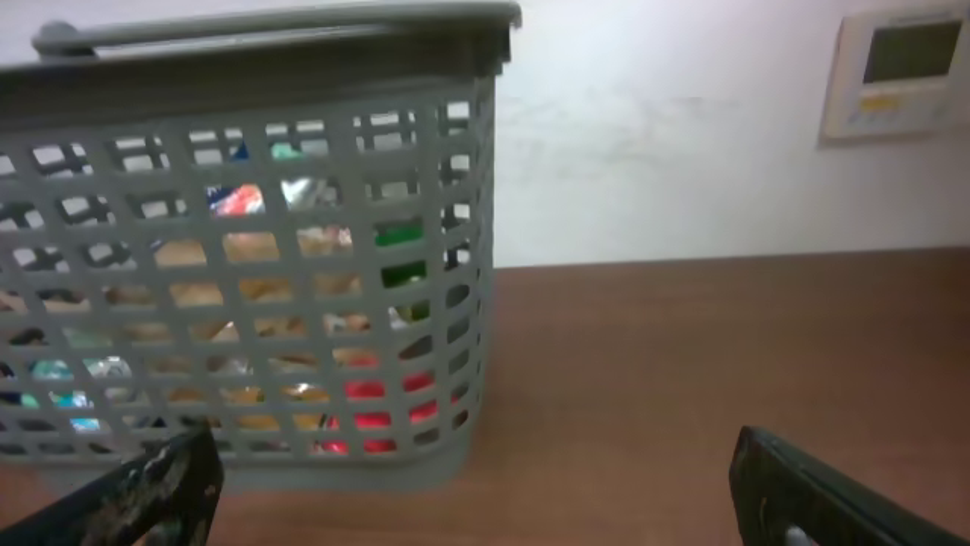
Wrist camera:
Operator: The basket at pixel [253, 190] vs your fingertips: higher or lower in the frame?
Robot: higher
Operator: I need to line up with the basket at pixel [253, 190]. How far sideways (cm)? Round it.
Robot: 10 to the left
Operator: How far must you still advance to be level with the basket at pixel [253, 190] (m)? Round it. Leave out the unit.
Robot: 0.15
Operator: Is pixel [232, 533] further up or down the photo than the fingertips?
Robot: down
